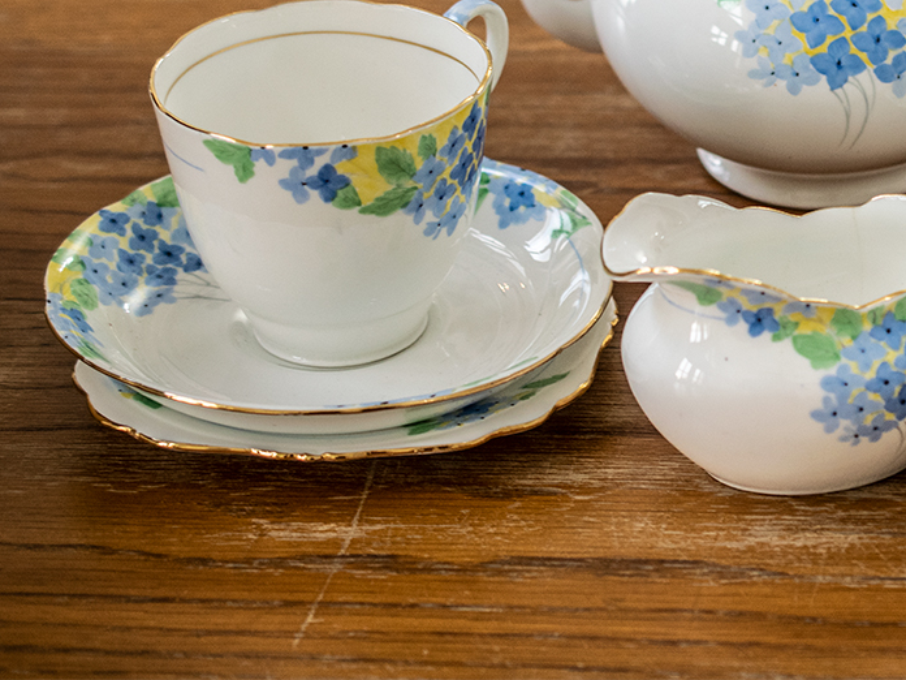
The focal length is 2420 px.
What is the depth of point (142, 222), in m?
0.701
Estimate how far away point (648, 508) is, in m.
0.620
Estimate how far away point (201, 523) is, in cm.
61.7
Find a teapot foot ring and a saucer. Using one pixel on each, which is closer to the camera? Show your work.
Teapot foot ring: pixel (823, 184), depth ≈ 74.2 cm
Saucer: pixel (246, 386), depth ≈ 65.3 cm
Depths: 65.3 < 74.2
Closer: saucer
